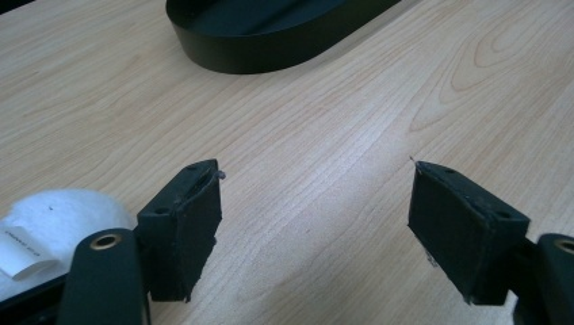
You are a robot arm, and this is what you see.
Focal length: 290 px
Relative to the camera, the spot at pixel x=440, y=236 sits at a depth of 83 mm.
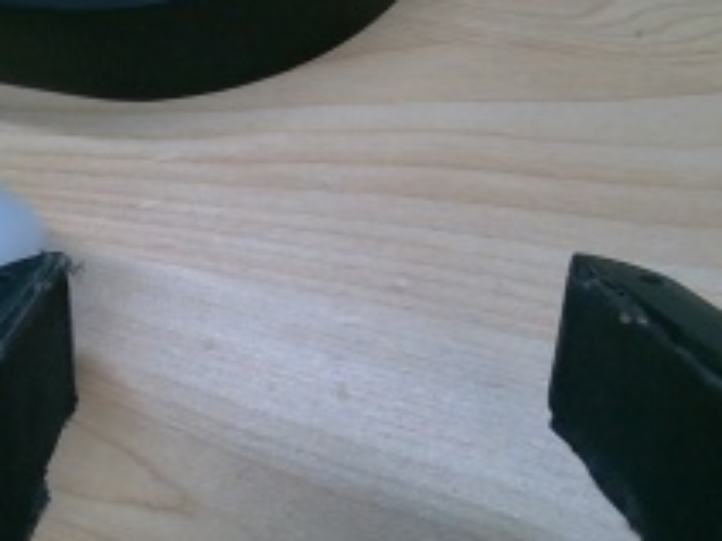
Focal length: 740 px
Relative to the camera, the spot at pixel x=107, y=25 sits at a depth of 176 mm.
